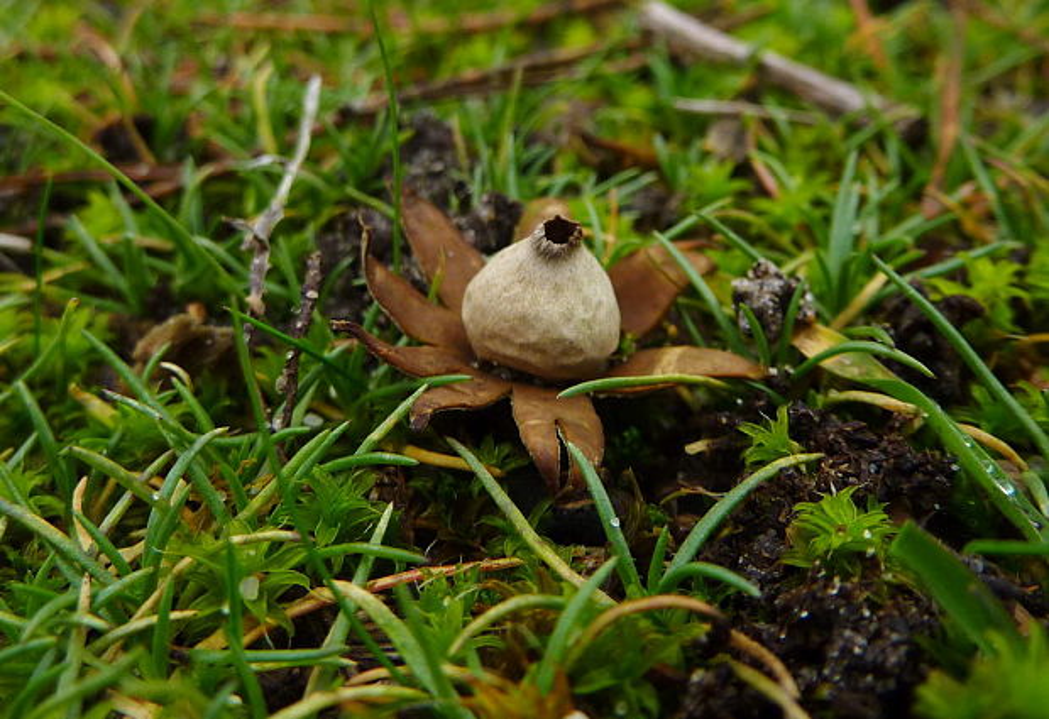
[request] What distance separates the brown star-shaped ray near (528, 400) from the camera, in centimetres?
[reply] Approximately 8.2 centimetres
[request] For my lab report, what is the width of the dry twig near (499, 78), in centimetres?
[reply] Approximately 0.2 centimetres
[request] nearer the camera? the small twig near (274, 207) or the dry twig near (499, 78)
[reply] The small twig
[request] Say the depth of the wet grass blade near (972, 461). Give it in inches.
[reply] Approximately 3.0 inches
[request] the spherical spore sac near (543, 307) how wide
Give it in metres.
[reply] Approximately 0.010 metres
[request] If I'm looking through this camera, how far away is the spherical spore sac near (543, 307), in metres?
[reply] Approximately 0.082 metres
